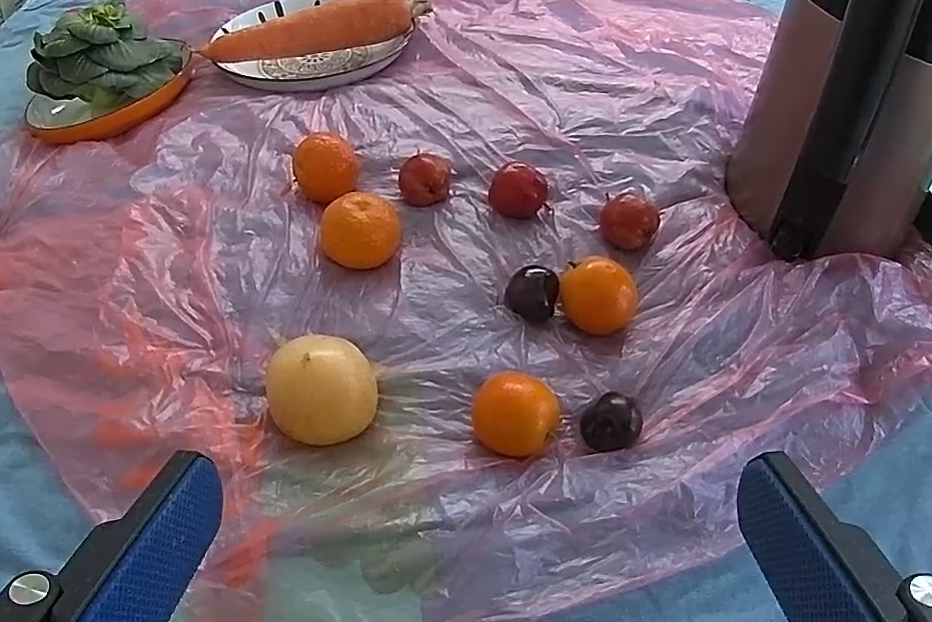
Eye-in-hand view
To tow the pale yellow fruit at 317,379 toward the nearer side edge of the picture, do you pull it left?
Yes
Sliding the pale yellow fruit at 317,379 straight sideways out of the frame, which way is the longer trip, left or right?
Right
